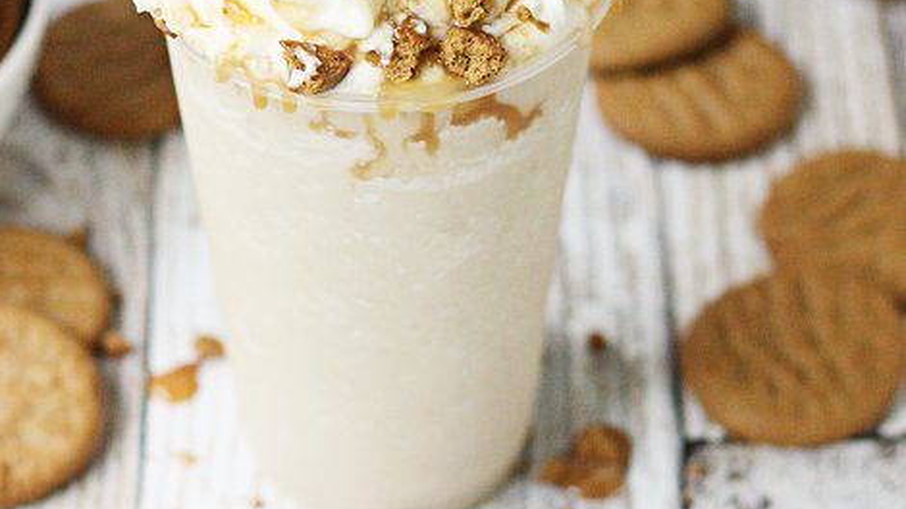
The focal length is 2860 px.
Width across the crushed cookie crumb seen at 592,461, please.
0.018 m
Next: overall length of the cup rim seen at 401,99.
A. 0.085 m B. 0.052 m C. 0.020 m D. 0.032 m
A. 0.085 m
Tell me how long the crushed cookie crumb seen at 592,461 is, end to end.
0.025 m
